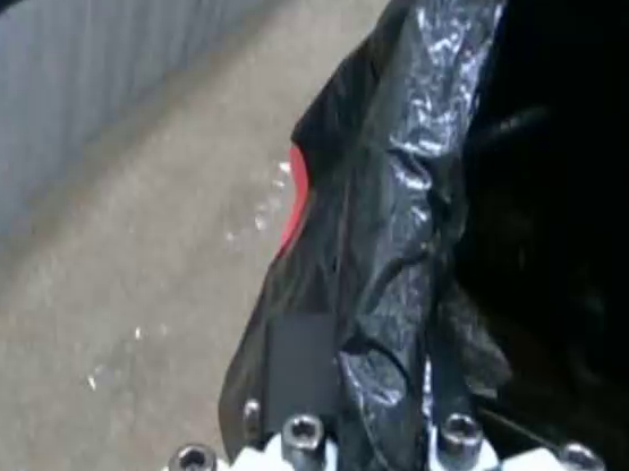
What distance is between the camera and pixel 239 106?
73.5 centimetres

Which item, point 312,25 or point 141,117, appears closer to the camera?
point 141,117

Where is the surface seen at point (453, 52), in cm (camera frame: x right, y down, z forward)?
(2.9, -2.9, 12.1)

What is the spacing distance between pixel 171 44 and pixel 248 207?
6.96 inches

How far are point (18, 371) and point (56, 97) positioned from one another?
200 millimetres

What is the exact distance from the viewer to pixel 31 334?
1.733 feet

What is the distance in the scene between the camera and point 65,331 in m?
0.54

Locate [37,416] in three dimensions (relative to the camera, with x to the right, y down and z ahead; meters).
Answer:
(-0.254, 0.124, 0.488)

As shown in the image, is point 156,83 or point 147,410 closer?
point 147,410

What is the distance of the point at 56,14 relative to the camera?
488mm

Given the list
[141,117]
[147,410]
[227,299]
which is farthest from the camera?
[141,117]

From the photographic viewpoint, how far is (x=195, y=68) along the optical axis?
0.74 metres

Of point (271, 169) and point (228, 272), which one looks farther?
point (271, 169)

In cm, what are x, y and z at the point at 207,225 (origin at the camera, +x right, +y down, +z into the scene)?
(-12.1, -0.8, 62.9)

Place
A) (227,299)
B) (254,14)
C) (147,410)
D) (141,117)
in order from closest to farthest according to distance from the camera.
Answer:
1. (147,410)
2. (227,299)
3. (141,117)
4. (254,14)

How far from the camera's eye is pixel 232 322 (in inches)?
22.76

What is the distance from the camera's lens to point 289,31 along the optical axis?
2.797ft

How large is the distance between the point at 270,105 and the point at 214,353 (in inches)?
11.85

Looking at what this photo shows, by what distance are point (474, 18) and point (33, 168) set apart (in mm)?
522

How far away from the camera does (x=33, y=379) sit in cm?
50.5

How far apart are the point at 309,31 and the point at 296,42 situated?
0.125 ft

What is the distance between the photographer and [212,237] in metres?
0.62

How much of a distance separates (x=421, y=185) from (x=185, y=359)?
474 millimetres
